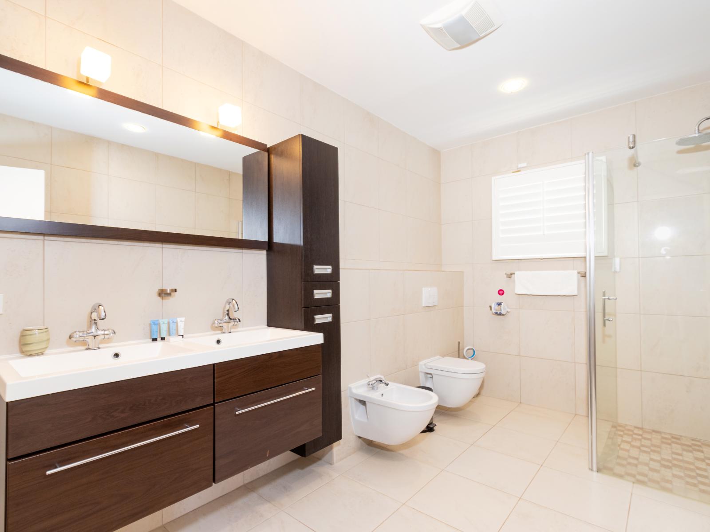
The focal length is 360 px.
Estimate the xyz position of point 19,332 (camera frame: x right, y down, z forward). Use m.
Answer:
(-1.23, 0.25, 1.33)

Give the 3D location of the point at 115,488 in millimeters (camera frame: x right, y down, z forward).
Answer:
(-761, 709, 1153)

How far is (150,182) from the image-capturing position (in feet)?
5.50

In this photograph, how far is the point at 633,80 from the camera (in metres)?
2.51

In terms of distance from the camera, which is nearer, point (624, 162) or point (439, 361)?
point (624, 162)

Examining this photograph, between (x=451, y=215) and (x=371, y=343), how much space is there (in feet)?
5.98

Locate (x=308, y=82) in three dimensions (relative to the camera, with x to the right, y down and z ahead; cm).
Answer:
(-31, -124, 244)

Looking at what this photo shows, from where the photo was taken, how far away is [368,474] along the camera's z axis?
211cm

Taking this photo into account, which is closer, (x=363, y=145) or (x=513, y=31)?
(x=513, y=31)

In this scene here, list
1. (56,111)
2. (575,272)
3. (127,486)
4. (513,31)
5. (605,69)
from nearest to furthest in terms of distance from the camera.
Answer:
(127,486)
(56,111)
(513,31)
(605,69)
(575,272)

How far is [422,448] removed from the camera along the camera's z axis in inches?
94.6

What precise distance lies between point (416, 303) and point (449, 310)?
1.89 ft

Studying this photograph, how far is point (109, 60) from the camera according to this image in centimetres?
150

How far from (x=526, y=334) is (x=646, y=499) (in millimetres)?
1515

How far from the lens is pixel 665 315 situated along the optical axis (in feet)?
6.86

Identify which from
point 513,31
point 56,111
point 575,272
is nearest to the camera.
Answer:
point 56,111

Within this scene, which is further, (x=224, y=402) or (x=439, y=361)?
(x=439, y=361)

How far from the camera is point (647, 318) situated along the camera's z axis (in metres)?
2.15

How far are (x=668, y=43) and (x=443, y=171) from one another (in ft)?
6.39

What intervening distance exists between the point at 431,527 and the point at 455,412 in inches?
59.1

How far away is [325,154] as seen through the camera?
2.12 meters

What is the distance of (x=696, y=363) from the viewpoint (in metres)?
2.02

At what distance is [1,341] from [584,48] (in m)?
3.19
